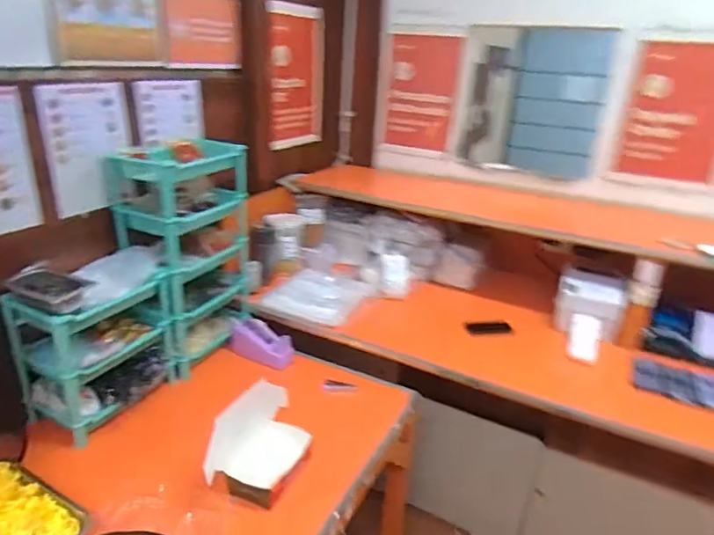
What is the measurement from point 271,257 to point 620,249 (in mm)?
1133

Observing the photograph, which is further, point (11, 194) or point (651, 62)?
point (651, 62)

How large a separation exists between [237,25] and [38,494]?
133.0 centimetres

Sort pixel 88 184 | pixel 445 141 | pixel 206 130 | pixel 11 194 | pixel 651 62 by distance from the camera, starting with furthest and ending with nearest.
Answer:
1. pixel 445 141
2. pixel 651 62
3. pixel 206 130
4. pixel 88 184
5. pixel 11 194

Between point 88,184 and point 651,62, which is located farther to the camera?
point 651,62

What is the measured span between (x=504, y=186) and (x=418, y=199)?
1.123ft

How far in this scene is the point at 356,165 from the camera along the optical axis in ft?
6.677

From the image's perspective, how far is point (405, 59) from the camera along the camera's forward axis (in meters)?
1.925

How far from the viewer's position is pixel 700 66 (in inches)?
62.42

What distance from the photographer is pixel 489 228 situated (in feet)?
5.882

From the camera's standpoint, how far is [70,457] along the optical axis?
45.28 inches

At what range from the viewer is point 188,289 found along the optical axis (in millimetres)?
1378

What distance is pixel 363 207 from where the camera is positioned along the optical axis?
74.26 inches

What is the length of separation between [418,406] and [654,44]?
153.8 centimetres

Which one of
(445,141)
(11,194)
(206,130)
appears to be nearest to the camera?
(11,194)

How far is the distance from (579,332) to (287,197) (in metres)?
1.081

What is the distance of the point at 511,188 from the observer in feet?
6.493

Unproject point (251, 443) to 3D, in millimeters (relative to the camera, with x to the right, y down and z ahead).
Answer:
(-224, 373, 1057)

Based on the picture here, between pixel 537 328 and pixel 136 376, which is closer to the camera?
pixel 136 376

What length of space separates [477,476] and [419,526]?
33.8cm

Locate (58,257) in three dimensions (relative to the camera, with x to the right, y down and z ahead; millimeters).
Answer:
(-681, -23, 1141)

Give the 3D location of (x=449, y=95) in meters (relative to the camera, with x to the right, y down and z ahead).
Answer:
(0.358, -0.663, 1.927)

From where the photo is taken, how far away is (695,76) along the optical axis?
1.599 meters
